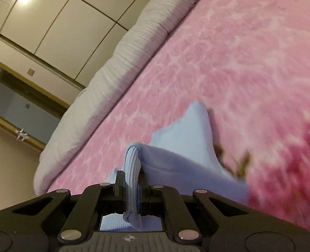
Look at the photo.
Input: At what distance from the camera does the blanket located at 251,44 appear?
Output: In this image, the depth of the blanket located at 251,44 is roughly 0.408 metres.
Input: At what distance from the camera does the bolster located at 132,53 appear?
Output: In this image, the depth of the bolster located at 132,53 is roughly 0.963 metres.
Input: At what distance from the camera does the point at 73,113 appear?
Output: In this image, the depth of the point at 73,113 is roughly 1.249 metres.
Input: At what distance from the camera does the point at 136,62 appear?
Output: In this image, the depth of the point at 136,62 is roughly 0.961 metres.
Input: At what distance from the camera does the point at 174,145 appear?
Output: In this image, the depth of the point at 174,145 is roughly 0.401 metres.
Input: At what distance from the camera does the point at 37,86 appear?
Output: In this image, the depth of the point at 37,86 is roughly 2.136 metres.
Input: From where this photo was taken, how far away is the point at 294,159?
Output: Measured from the camera, the point at 294,159 is 0.210 metres away.
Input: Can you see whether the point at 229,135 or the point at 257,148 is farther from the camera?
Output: Of the pair the point at 229,135 and the point at 257,148, the one farther out is the point at 229,135.
